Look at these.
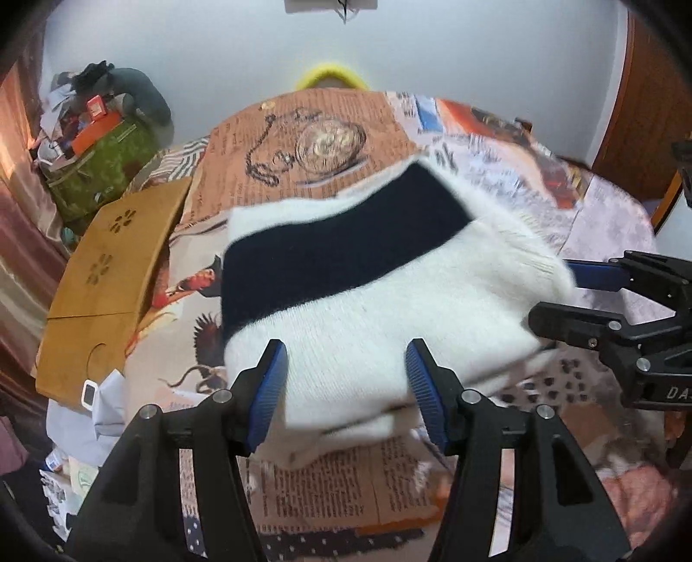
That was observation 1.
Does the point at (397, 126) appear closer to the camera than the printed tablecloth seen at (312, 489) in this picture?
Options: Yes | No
No
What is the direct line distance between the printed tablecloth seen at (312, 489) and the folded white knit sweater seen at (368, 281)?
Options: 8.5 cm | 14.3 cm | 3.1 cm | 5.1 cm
14.3 cm
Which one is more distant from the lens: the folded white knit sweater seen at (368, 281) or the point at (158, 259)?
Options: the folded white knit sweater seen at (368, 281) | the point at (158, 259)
the point at (158, 259)
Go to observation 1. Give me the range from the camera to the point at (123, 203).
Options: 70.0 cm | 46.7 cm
46.7 cm
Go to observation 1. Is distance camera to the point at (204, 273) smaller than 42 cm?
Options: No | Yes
Yes
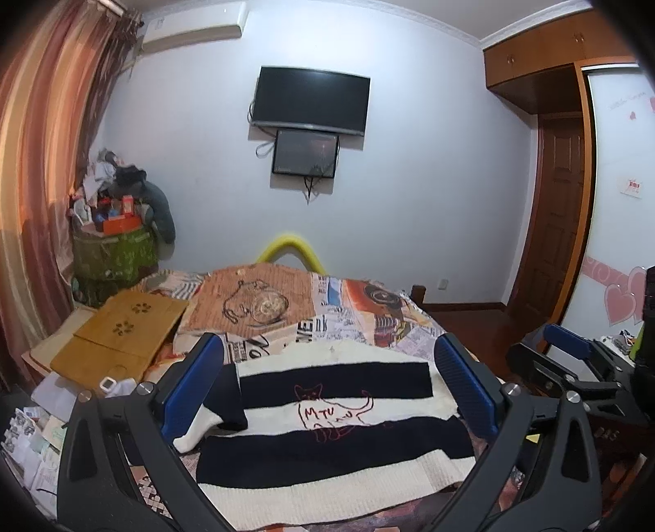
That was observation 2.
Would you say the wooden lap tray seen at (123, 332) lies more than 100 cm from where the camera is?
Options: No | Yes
No
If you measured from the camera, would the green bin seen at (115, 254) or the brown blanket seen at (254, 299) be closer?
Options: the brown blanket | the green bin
the brown blanket
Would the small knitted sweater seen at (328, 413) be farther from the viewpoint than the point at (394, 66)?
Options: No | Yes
No
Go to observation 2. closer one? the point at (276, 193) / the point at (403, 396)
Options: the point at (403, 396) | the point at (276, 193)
the point at (403, 396)
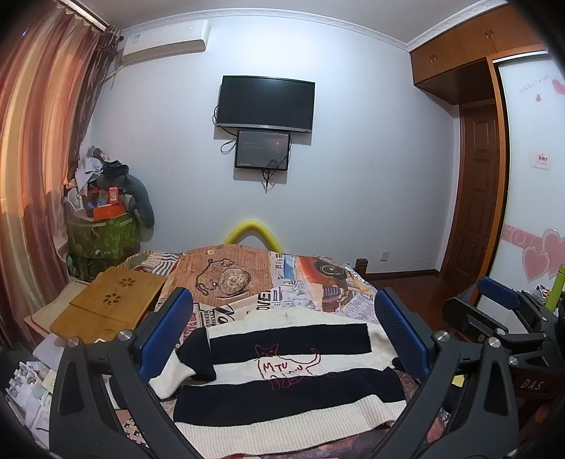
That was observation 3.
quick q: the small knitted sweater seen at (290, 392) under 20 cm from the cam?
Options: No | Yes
No
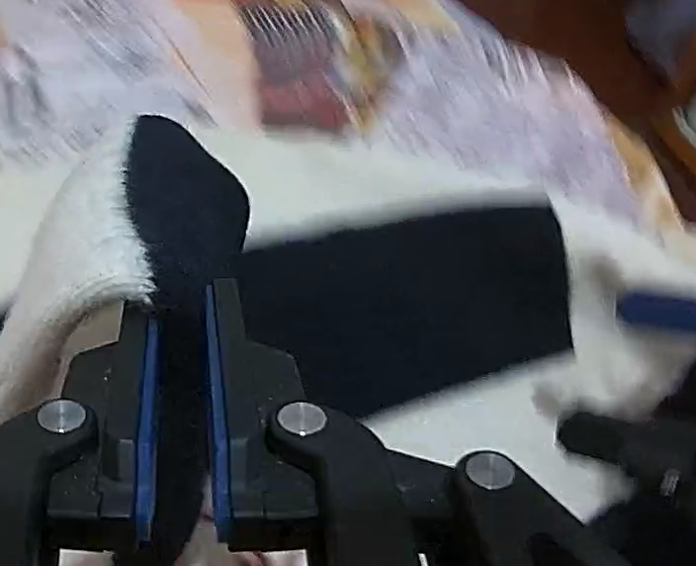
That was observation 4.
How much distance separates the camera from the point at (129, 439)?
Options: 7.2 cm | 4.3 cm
7.2 cm
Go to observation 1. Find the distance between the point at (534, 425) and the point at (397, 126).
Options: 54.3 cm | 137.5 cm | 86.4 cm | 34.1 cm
54.3 cm
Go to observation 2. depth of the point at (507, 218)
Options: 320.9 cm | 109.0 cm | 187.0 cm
187.0 cm
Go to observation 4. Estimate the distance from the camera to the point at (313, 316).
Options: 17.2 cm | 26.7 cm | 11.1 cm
26.7 cm
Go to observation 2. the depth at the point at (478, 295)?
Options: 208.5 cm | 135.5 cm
208.5 cm
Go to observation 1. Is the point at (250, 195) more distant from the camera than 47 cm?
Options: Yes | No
No
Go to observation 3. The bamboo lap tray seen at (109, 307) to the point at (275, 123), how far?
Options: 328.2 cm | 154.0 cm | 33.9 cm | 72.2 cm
154.0 cm
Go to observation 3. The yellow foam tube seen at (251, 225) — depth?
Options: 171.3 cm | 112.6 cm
171.3 cm
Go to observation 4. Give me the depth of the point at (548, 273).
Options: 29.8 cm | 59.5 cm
29.8 cm
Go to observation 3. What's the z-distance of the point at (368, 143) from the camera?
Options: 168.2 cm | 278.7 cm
168.2 cm
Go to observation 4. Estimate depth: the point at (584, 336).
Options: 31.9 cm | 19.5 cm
31.9 cm
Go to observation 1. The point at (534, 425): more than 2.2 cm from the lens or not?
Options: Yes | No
Yes
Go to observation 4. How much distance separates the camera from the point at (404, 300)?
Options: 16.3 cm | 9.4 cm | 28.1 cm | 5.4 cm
28.1 cm
